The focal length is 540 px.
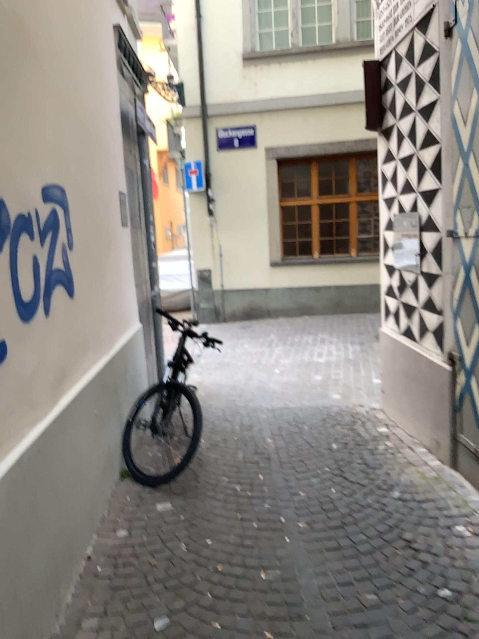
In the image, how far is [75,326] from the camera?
277cm

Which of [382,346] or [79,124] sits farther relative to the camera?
[382,346]

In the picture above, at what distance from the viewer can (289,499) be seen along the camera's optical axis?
3.23 meters

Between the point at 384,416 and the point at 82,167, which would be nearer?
the point at 82,167

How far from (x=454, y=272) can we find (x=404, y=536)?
1491mm

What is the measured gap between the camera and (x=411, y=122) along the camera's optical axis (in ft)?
11.9

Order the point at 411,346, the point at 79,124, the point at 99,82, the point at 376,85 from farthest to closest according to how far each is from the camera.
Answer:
the point at 376,85, the point at 411,346, the point at 99,82, the point at 79,124

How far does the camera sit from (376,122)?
171 inches

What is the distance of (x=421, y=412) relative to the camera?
12.4ft

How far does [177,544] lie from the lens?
273 cm

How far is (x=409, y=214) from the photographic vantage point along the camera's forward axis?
3.79 m

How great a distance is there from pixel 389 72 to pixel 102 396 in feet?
10.1

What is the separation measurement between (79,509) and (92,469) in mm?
305

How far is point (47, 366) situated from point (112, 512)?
116cm

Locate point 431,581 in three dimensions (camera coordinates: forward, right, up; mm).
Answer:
(2357, 836, -1154)

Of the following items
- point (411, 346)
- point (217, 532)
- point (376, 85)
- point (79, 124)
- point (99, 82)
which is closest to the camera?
point (217, 532)

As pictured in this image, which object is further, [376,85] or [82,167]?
[376,85]

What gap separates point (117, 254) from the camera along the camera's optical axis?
13.4ft

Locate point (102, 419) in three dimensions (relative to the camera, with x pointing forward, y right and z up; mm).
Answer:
(3152, -808, -595)

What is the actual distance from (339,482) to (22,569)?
210 centimetres

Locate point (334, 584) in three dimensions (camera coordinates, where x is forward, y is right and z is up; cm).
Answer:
(240, 42, -118)

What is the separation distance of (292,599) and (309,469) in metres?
1.37

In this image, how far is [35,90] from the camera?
7.75ft
